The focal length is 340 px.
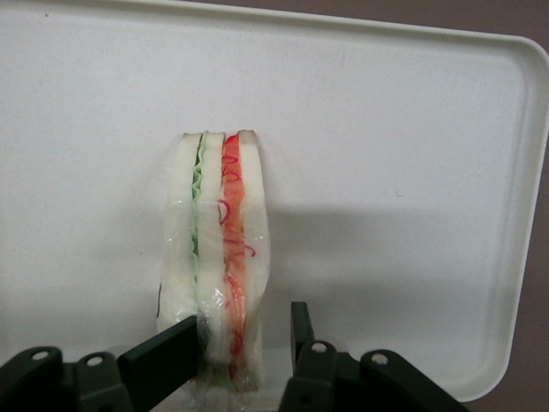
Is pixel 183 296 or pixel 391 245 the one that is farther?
pixel 391 245

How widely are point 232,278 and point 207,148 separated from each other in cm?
7.4

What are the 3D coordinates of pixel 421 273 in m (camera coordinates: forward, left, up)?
(0.252, -0.109, -0.050)

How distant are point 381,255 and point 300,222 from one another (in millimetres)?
64

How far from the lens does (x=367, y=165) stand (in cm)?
23.5

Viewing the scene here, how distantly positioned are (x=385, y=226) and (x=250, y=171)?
0.121m

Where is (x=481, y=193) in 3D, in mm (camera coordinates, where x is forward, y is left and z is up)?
(249, -151, 9)

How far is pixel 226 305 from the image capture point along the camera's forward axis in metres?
0.145

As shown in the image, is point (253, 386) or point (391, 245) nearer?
point (253, 386)

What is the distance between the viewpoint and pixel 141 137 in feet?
0.705

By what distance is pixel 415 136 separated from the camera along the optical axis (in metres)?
0.236

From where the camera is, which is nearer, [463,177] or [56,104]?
[56,104]

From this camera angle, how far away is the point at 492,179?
9.78 inches

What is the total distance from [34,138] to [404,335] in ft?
0.937

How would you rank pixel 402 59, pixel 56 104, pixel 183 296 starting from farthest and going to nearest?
pixel 402 59 > pixel 56 104 > pixel 183 296

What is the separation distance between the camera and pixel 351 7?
0.719 feet

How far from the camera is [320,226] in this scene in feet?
0.779

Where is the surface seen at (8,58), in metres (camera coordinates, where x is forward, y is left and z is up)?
(0.200, 0.155, 0.086)

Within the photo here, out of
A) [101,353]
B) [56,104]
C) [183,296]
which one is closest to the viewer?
[101,353]

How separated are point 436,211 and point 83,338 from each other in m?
0.261

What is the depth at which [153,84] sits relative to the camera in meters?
0.211

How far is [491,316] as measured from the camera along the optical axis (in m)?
0.265

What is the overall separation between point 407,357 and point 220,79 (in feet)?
0.796
